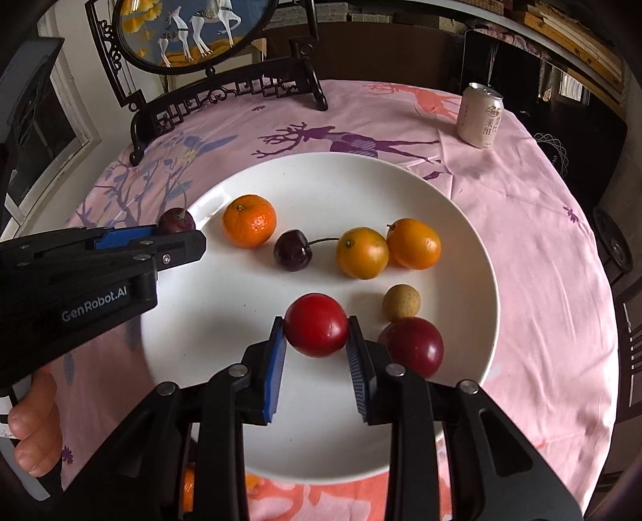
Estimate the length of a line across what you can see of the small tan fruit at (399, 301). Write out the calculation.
Real size: about 2.6 cm
Edge pixels: (381, 306), (421, 297)
Apparent size = sqrt((421 - 381)^2 + (306 - 297)^2) = 41 px
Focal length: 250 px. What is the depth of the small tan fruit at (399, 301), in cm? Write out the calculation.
Distance = focal length * real size / apparent size = 250 * 2.6 / 41 = 15.9 cm
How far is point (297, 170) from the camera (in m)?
0.22
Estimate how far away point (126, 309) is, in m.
0.06
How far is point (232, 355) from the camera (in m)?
0.15
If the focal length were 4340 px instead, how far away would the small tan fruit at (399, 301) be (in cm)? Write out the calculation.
Distance = focal length * real size / apparent size = 4340 * 2.6 / 41 = 275.2 cm
